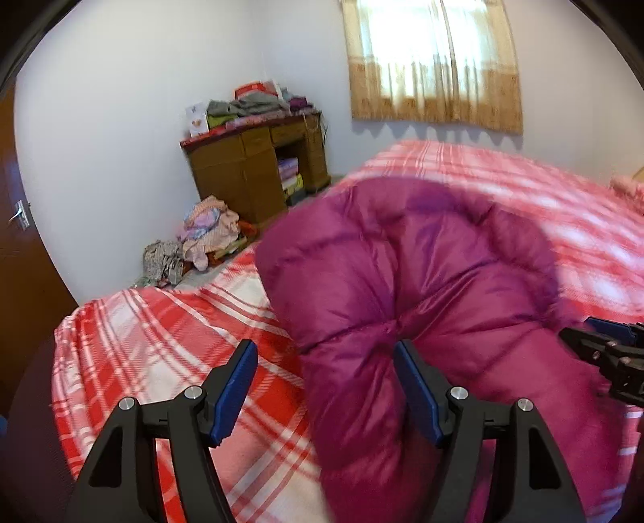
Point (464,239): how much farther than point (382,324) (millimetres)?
It's 22 mm deeper.

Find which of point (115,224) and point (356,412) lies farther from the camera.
Point (115,224), I'd say.

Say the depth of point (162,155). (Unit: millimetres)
The camera is 1266 mm from point (162,155).

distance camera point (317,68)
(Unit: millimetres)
Roughly 1653 mm.

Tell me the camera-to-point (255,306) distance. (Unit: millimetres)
About 238 mm.

